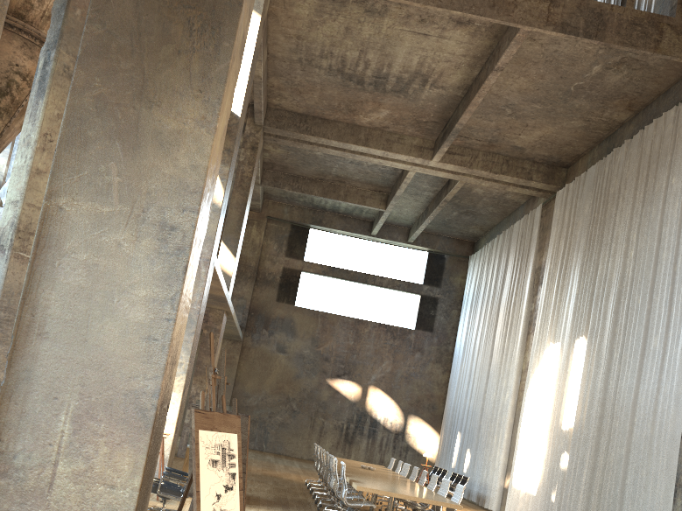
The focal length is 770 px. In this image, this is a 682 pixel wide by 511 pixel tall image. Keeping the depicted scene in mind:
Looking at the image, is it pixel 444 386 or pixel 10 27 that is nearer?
pixel 10 27

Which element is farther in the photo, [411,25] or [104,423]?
[411,25]

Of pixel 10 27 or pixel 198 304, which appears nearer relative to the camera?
pixel 10 27

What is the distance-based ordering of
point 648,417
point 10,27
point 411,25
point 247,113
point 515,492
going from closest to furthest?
point 10,27
point 648,417
point 411,25
point 515,492
point 247,113

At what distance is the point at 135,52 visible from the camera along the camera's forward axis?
570 centimetres

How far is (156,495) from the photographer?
11324mm

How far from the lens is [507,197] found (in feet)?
79.6

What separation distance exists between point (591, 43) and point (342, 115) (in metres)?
7.10

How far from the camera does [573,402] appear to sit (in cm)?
1648

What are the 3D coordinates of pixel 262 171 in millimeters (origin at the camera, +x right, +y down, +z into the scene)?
(-2593, -2745, 25519)

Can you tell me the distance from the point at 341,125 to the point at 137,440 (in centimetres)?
1633

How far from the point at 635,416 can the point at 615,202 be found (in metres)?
5.18

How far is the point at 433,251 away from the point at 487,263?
12.3 ft

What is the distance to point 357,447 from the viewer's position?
93.1 ft

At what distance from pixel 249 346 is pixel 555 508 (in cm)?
1501

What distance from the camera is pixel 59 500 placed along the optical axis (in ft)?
16.5

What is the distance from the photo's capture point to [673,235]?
1392 cm

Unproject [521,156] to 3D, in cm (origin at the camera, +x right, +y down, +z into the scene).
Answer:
(473, -258, 2085)

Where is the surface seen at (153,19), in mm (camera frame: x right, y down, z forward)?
(-1372, -1714, 5756)

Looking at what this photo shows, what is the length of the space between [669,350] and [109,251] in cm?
1066

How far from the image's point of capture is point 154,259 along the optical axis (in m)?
5.41

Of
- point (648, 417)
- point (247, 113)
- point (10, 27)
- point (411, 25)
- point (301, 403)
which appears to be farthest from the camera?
point (301, 403)

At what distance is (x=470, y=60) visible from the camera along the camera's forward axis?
16372 millimetres
